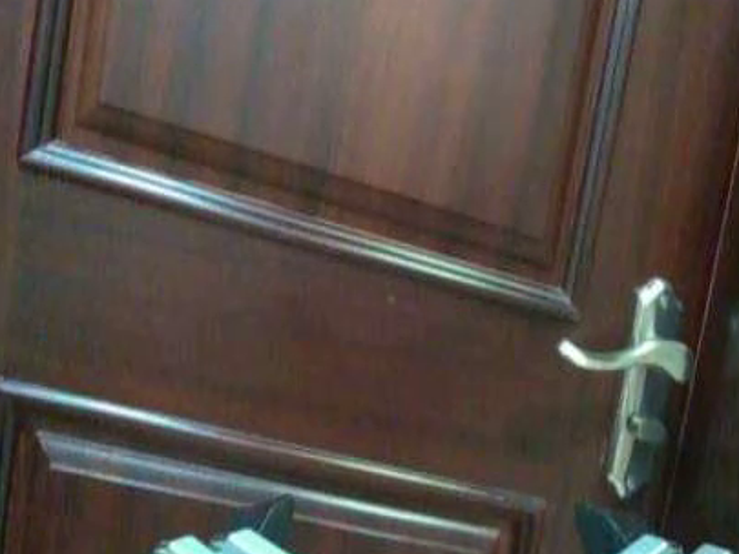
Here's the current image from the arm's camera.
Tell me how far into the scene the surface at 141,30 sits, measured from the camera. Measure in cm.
45.4 centimeters, roughly.
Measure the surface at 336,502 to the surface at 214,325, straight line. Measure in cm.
Looks like 14.5 centimeters.
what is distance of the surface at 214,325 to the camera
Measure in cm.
Estimated at 46.6 centimeters.
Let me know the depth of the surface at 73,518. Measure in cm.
Roughly 46.4 centimeters from the viewpoint.
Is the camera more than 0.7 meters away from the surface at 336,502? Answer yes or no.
No.
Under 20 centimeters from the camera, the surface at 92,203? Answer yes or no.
No.
